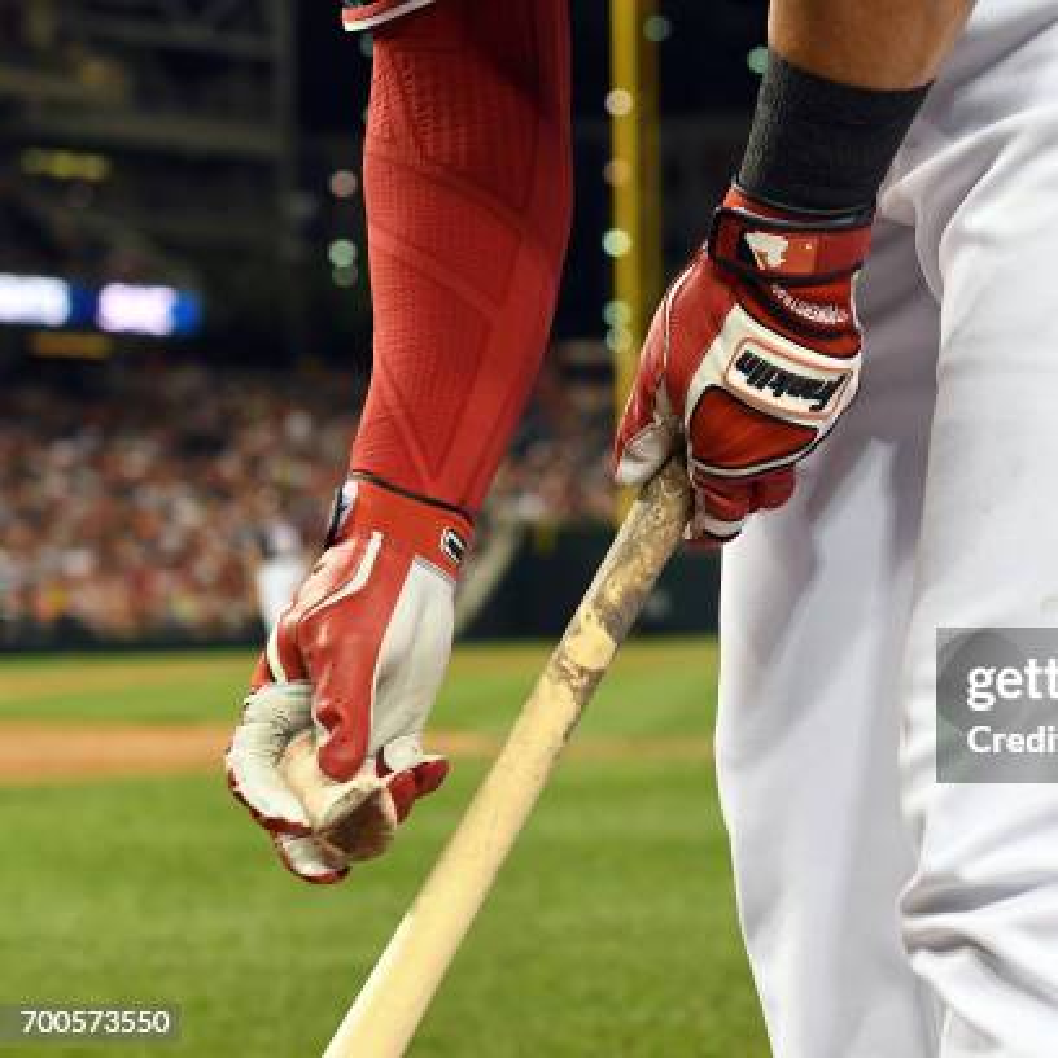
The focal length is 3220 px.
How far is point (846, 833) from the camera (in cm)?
149.2
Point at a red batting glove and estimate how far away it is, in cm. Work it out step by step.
Pixel: (356, 667)
Edges: (283, 859), (413, 496)
Span in pixels = sqrt((413 - 283)**2 + (859 - 496)**2) = 386 px
True span ~ 16.5 cm
Distance = focal length * true span / span in pixels = 3220 * 16.5 / 386 = 137.6 cm
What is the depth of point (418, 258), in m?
1.463
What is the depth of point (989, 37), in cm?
129.7
